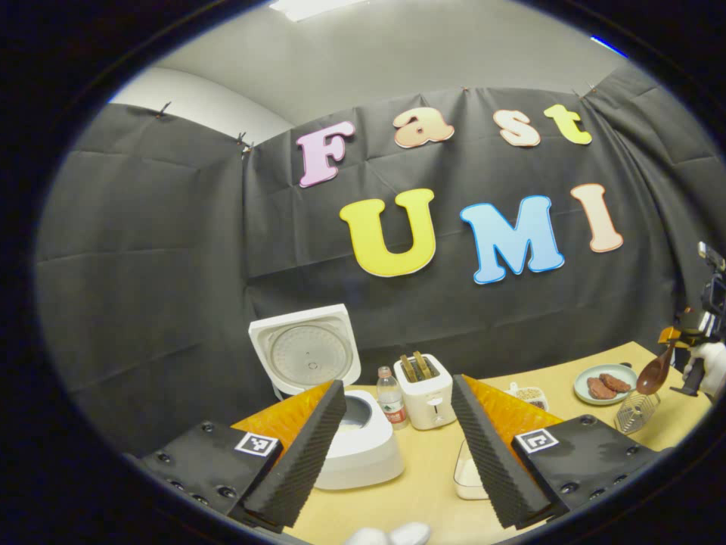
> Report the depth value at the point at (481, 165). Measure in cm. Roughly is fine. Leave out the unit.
73
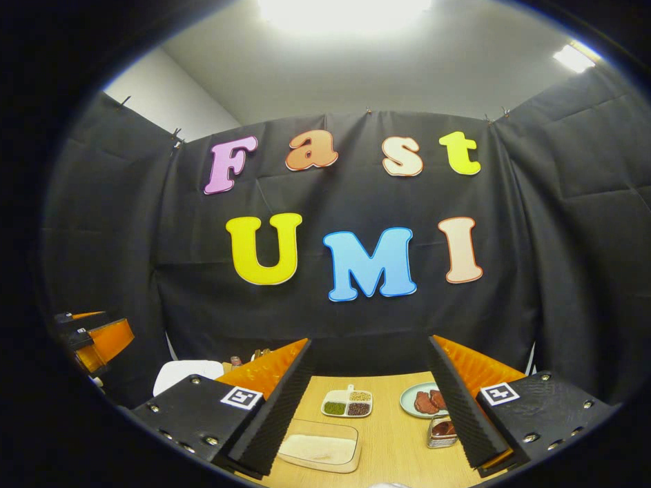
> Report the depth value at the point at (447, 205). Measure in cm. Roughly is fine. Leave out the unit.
84
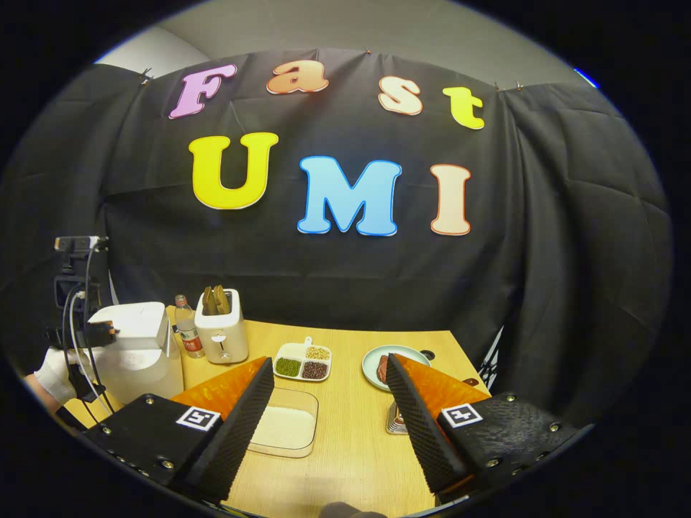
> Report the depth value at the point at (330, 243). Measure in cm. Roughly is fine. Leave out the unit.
79
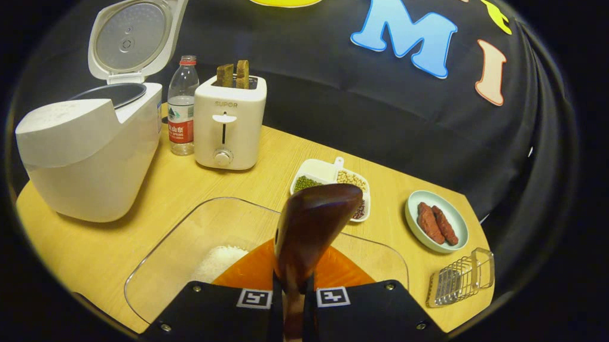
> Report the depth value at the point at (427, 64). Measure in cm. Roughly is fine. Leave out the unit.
43
